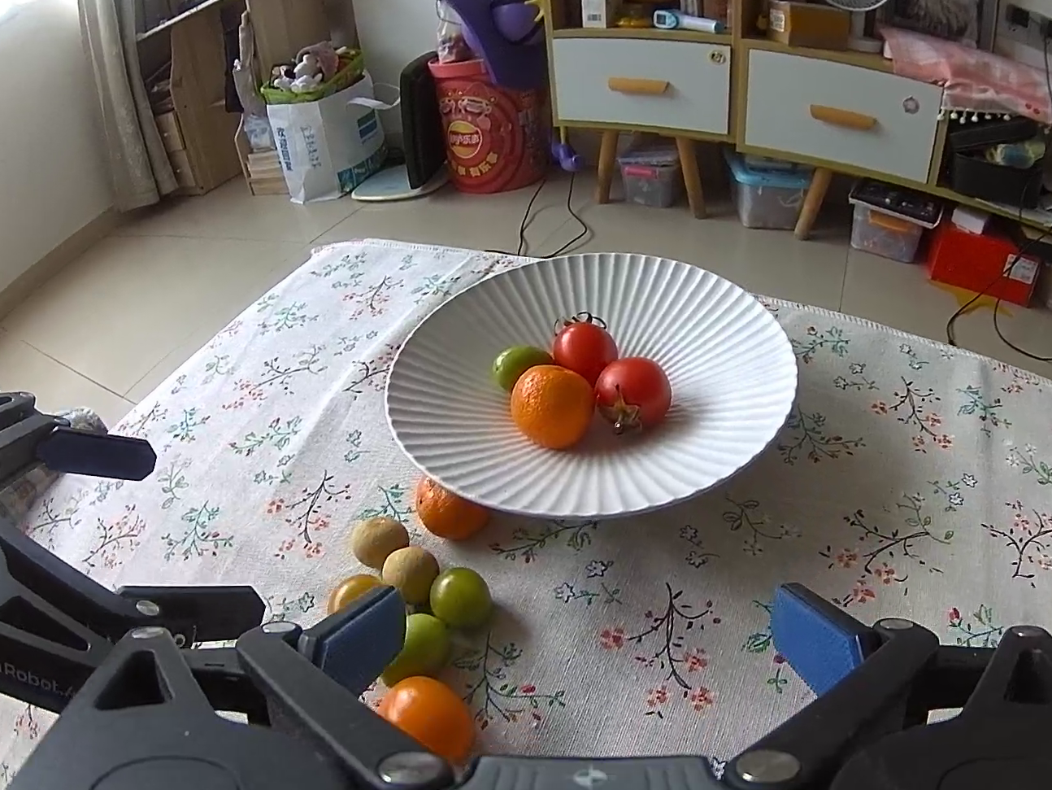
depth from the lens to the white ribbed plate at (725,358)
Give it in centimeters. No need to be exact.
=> The white ribbed plate at (725,358) sits about 32 cm away.
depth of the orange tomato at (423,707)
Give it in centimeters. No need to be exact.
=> The orange tomato at (423,707) sits about 20 cm away.
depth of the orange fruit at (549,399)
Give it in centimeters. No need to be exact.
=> The orange fruit at (549,399) sits about 29 cm away.
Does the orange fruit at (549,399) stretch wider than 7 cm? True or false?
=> False.
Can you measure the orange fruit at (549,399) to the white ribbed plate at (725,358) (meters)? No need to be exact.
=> ~0.10 m
